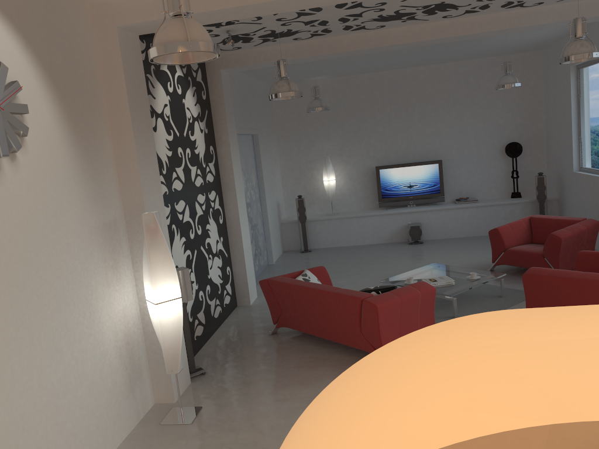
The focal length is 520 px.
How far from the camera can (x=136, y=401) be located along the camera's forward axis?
4434 millimetres

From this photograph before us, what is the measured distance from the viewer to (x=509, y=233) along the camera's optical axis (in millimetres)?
7583

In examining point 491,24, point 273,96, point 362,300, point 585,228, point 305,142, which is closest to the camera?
point 362,300

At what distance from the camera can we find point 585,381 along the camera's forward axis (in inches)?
34.2

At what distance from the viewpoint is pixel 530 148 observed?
10.5 metres

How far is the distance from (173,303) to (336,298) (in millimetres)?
1596

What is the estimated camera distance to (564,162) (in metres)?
9.50

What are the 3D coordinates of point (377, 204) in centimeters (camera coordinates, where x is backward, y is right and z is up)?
(-1122, 168, 42)

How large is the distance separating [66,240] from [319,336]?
2.81 metres

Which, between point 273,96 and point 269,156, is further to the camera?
point 269,156

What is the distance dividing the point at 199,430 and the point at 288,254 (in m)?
6.57

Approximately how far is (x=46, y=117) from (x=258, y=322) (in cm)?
389

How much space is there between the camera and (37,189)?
341 cm

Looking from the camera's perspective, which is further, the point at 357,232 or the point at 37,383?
the point at 357,232

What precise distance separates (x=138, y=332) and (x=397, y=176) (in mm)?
7402

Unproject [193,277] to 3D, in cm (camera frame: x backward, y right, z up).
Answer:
(-593, -121, -60)

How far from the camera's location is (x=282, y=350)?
5.66 metres

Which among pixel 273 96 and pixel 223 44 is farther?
pixel 223 44

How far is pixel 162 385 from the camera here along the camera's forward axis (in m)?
4.71

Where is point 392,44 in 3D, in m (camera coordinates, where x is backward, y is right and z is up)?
(-6.57, 1.17, 2.28)

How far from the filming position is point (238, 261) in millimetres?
7366

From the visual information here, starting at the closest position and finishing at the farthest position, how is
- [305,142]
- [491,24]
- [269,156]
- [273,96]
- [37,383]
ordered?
[37,383] → [273,96] → [491,24] → [269,156] → [305,142]

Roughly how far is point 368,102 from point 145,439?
8426 millimetres
